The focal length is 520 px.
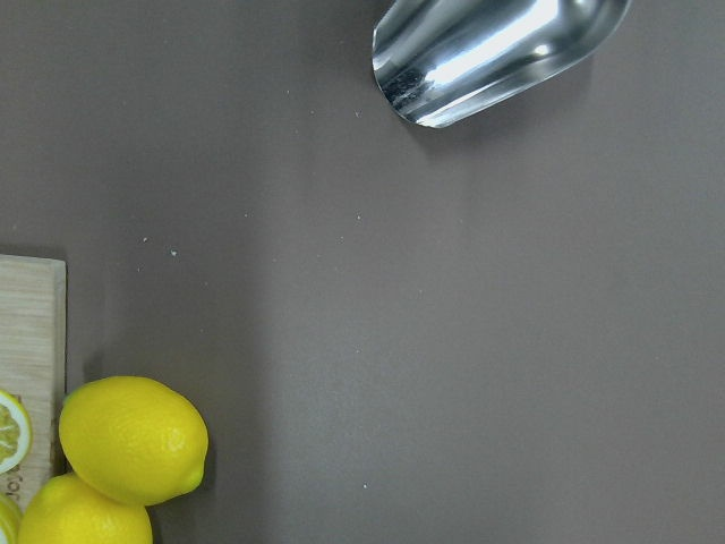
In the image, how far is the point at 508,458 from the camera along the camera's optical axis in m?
0.358

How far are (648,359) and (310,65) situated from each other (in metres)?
0.292

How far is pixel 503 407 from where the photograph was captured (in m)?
0.353

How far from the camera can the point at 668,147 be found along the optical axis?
332 millimetres

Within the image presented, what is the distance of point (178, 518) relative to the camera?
35.7 cm

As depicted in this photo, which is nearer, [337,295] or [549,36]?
[549,36]

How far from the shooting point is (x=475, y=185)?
0.332 m

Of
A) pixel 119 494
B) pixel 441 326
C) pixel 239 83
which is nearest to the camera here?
pixel 119 494

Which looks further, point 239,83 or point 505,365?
point 505,365

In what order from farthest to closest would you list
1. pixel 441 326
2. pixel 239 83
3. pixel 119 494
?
pixel 441 326 > pixel 239 83 > pixel 119 494

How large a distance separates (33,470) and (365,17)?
1.151 feet

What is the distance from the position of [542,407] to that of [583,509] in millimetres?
82

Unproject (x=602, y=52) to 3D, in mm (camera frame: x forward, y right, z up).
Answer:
(323, 147, 135)

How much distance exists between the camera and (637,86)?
32.6cm

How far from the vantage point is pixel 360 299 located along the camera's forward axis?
0.340 m

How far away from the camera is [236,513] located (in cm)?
35.8

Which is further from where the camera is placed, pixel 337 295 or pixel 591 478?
pixel 591 478

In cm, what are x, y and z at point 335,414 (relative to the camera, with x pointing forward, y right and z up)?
(35.0, -1.9, -9.6)

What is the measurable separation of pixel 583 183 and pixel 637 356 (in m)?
0.122

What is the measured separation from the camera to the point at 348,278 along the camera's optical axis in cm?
33.8

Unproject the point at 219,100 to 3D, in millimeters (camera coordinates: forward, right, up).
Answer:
(322, -89, 104)

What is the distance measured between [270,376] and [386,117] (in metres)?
0.183

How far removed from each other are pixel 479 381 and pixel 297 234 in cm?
15.5
